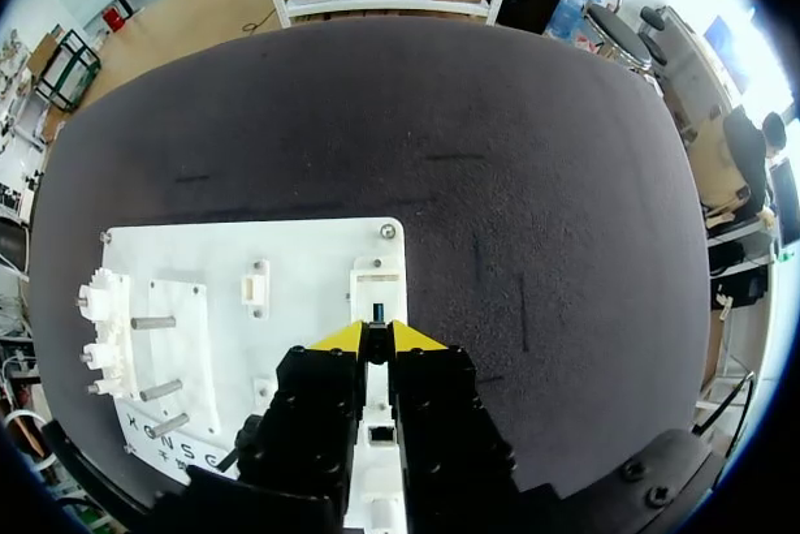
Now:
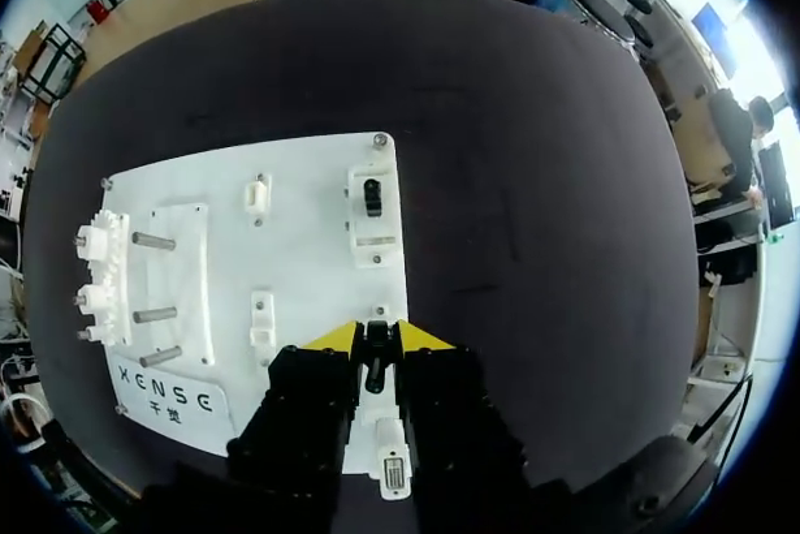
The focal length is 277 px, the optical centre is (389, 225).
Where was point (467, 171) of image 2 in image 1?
[482, 259]
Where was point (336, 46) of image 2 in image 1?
[340, 101]
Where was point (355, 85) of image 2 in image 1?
[361, 154]
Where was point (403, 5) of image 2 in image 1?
[416, 49]
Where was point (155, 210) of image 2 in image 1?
[154, 281]
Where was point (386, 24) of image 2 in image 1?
[397, 73]
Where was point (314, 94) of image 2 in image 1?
[315, 164]
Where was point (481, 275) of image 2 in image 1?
[489, 368]
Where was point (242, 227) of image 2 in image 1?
[241, 316]
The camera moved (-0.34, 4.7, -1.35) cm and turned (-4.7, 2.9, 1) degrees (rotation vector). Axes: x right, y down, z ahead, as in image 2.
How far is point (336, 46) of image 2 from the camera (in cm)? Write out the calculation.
Same point in image 1: (340, 101)
Lens distortion: too large to triangulate
Depth by eye ~ 21.2 cm
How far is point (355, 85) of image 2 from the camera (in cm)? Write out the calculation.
Same point in image 1: (361, 154)
Lens distortion: too large to triangulate
Depth by eye ~ 20.4 cm
